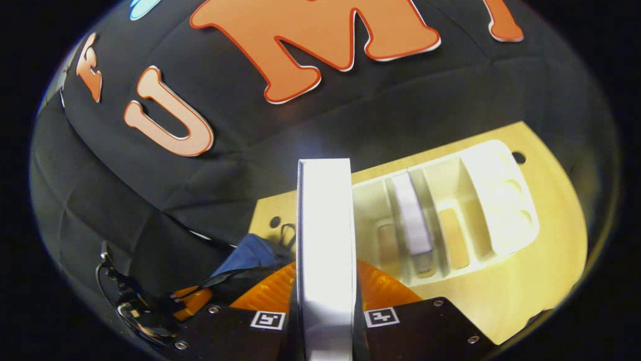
<question>How do pixel (x=222, y=74) and the thick book located at (x=325, y=244) compare, which is closer to the camera?</question>
<answer>The thick book located at (x=325, y=244)</answer>
<question>Which one is farther, camera-wise: pixel (x=344, y=167) or pixel (x=398, y=301)?</question>
<answer>Pixel (x=344, y=167)</answer>
<question>Based on this photo, what's the distance between pixel (x=404, y=230) and pixel (x=463, y=181)? No need to be exact.</question>
<answer>24 centimetres</answer>
<question>Check which of pixel (x=404, y=230) and pixel (x=302, y=169) is farther from the camera.</question>
<answer>Pixel (x=404, y=230)</answer>
